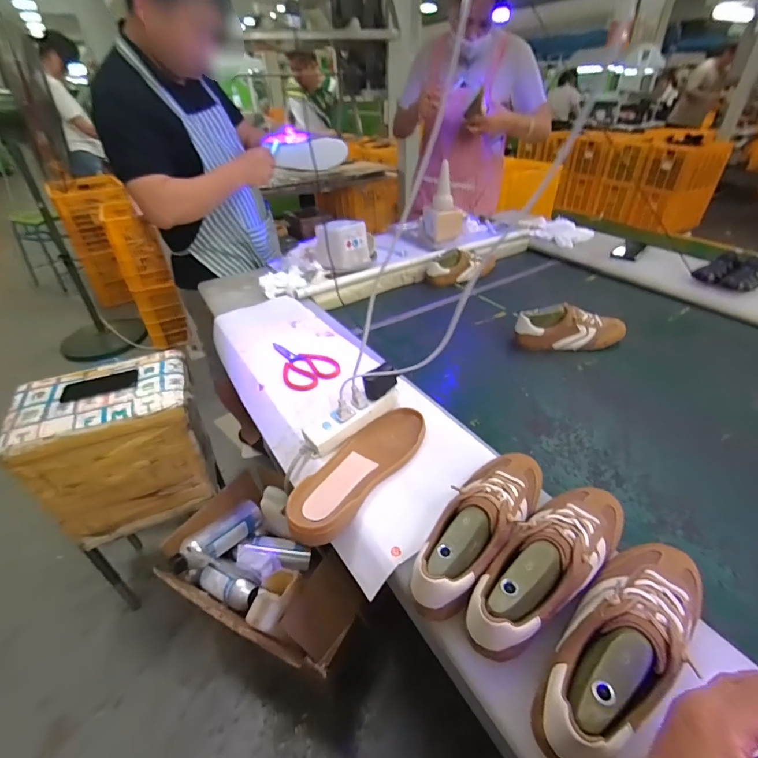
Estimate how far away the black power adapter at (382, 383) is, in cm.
64.3
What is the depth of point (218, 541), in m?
1.00
